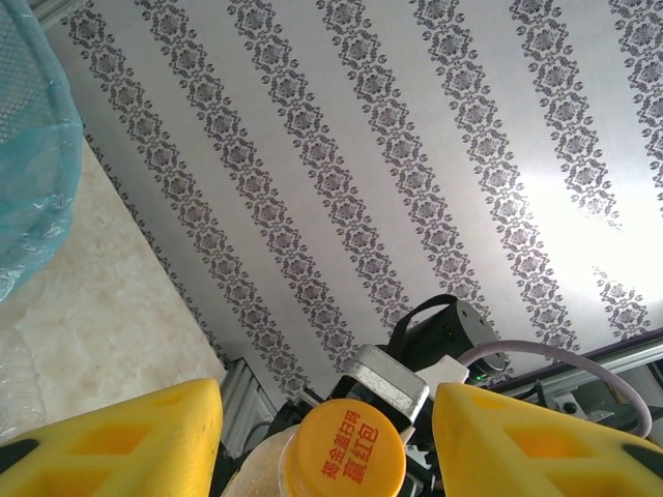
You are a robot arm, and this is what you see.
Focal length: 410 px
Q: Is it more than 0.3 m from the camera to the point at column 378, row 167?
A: yes
